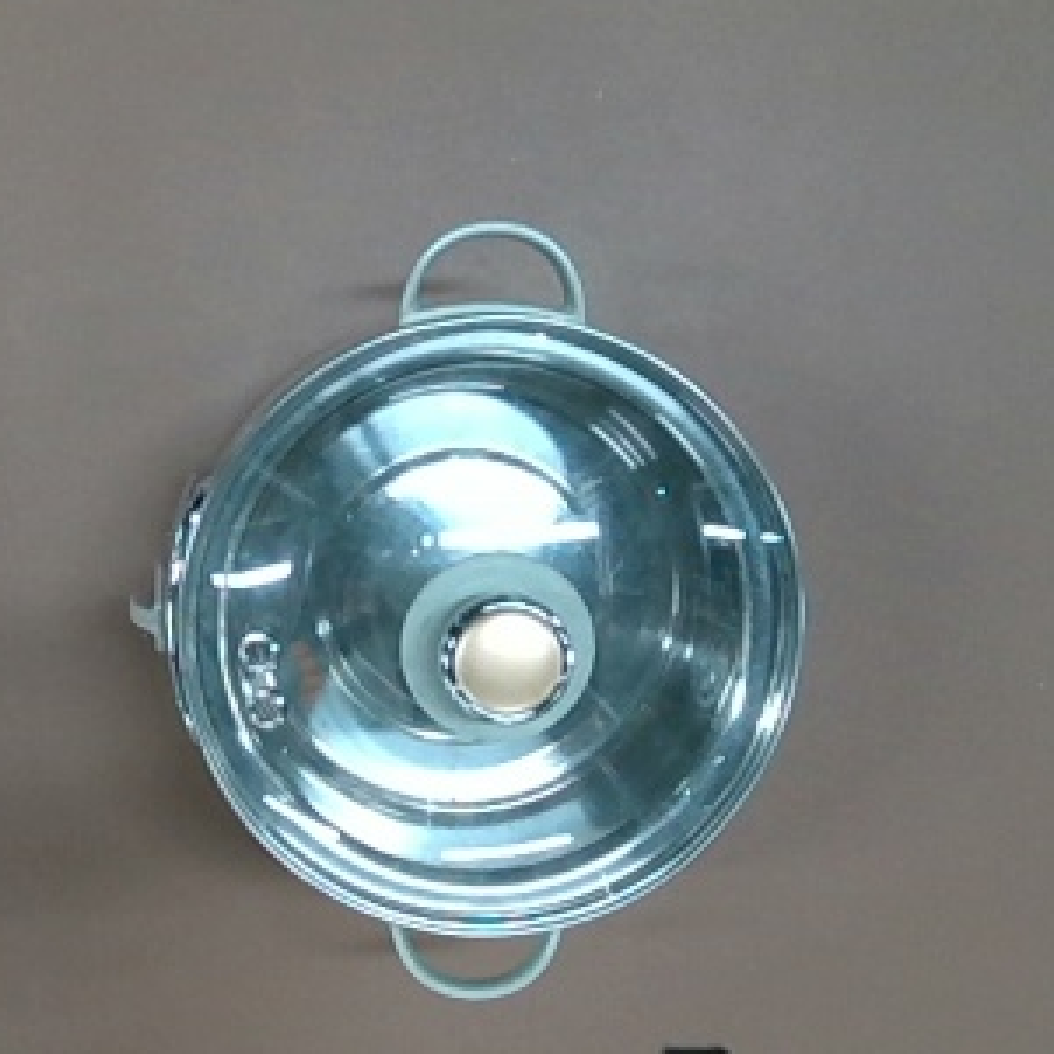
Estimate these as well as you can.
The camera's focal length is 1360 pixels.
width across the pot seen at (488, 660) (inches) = 10
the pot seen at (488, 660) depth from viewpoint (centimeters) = 47
